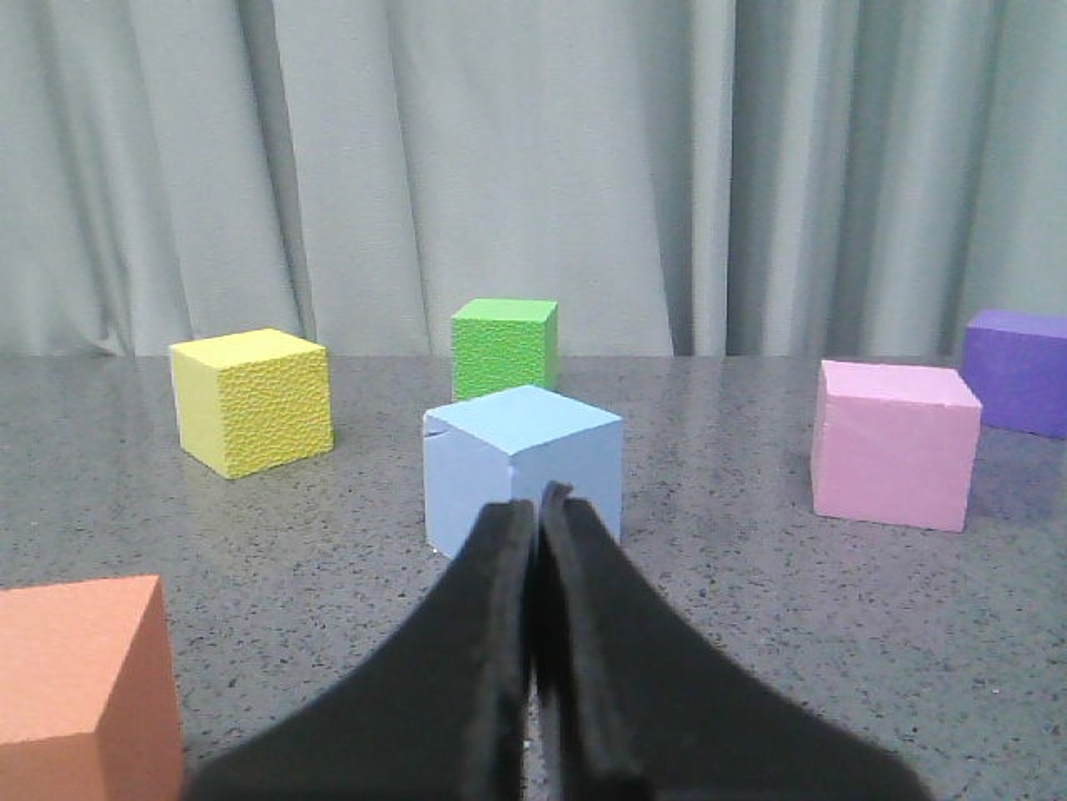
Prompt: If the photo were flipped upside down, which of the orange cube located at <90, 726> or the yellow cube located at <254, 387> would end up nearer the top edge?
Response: the orange cube

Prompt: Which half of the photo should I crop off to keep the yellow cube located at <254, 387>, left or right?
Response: right

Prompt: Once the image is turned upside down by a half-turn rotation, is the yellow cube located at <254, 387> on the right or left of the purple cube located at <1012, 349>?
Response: right

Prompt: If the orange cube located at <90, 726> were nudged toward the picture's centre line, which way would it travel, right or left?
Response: right

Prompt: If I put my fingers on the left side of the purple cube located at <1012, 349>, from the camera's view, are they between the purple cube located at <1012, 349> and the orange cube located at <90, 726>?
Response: yes

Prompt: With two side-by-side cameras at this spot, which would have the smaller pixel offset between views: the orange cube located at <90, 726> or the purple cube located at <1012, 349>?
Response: the purple cube

